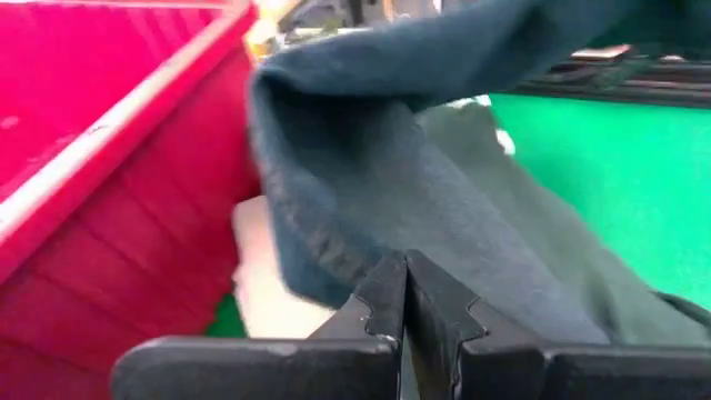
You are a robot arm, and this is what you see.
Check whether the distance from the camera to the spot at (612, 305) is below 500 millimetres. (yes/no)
yes
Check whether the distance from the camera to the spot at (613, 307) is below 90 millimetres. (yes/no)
no
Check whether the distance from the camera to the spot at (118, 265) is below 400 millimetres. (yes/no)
yes
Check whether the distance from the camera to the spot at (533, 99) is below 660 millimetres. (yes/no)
yes
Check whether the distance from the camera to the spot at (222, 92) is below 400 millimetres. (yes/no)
yes
